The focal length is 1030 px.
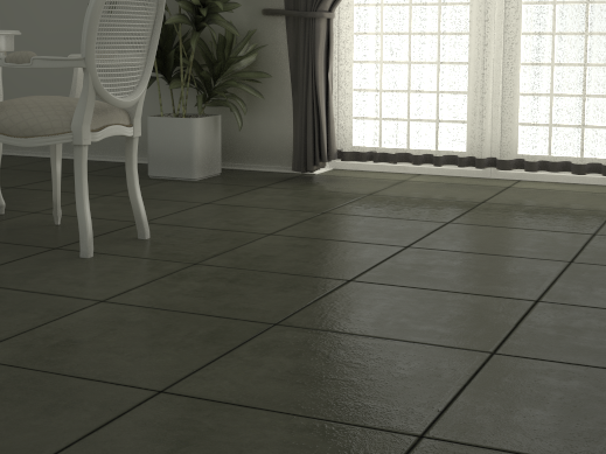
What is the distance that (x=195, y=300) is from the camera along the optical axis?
318 cm

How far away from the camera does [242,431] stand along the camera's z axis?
2.14m

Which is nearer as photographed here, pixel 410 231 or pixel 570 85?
pixel 410 231

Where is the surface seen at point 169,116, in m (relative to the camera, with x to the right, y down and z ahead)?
(-0.78, -0.65, 6.00)

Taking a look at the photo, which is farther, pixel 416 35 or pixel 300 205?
pixel 416 35

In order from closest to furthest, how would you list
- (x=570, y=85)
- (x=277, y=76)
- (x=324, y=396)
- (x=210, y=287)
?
(x=324, y=396)
(x=210, y=287)
(x=570, y=85)
(x=277, y=76)

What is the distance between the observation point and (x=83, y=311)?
304cm

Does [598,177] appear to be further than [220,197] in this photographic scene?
Yes

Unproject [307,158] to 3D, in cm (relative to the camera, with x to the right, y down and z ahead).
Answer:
(3, -38, 573)

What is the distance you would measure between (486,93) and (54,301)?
3105mm

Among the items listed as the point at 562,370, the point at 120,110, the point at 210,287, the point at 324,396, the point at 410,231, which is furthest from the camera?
the point at 410,231

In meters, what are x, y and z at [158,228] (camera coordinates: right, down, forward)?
(-0.61, 0.00, 4.36)

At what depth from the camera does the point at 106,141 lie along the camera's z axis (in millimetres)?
6671

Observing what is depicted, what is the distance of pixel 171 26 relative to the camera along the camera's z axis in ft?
19.5

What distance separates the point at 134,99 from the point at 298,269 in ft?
3.02

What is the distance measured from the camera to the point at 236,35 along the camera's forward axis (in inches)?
222

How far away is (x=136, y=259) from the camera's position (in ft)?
12.3

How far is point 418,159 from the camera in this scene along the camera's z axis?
574 cm

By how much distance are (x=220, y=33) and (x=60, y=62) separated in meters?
2.69

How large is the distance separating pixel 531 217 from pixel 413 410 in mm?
2568

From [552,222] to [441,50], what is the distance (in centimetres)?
142

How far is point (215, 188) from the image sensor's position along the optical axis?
5496 millimetres

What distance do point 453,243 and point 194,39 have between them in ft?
6.98
